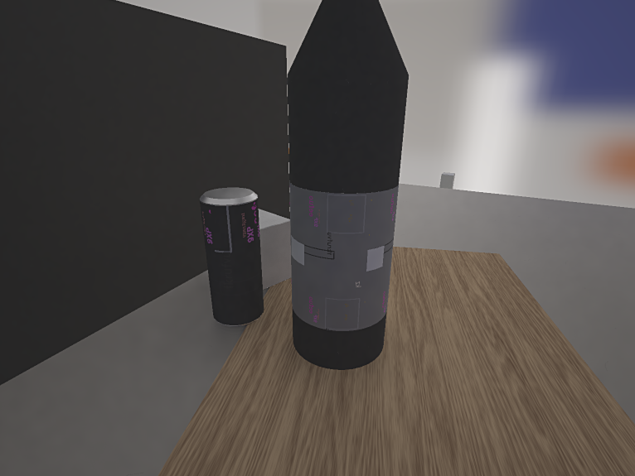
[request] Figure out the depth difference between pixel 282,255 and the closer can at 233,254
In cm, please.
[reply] 11.1 centimetres
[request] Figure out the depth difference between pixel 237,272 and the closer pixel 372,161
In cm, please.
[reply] 9.2 centimetres
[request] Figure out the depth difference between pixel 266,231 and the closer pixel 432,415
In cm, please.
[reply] 15.0 centimetres
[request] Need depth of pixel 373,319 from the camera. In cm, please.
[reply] 29.3 centimetres
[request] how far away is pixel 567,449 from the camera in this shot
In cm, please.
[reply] 23.2 centimetres
